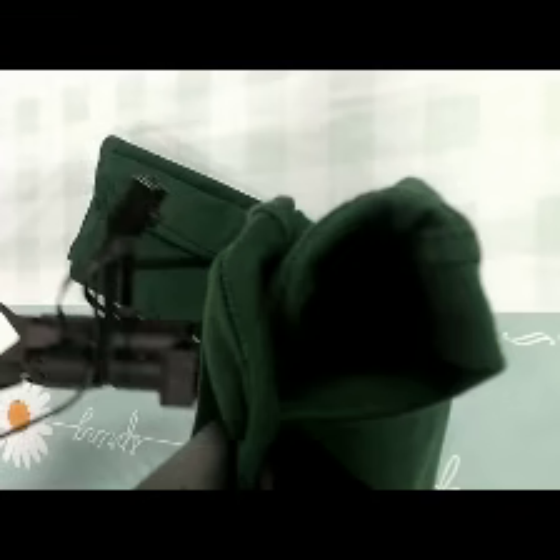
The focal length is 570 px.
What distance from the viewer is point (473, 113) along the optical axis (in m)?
0.42

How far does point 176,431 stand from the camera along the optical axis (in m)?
0.56

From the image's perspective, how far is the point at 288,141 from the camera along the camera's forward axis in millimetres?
502

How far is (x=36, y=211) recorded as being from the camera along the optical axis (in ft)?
2.19

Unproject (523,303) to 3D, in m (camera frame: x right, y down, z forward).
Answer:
(0.197, -0.005, 0.402)

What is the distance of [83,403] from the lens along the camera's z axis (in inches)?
24.66

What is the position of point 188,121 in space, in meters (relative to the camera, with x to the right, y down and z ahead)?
(-0.053, -0.185, 0.556)

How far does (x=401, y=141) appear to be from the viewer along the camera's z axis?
45.3 centimetres

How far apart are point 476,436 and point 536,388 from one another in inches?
2.11

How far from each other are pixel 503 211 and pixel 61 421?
19.50 inches

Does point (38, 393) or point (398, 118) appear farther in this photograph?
point (38, 393)

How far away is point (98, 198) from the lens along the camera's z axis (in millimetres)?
611

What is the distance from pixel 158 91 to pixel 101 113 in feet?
0.26

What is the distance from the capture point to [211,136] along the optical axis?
21.39 inches

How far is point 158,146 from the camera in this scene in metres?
0.57

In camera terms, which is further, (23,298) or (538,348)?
(23,298)

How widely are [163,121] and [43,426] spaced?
0.36 metres

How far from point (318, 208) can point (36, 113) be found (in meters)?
0.38

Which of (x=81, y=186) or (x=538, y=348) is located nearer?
(x=538, y=348)

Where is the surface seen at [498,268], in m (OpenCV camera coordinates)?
(0.183, -0.031, 0.412)

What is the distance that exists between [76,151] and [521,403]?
505 mm
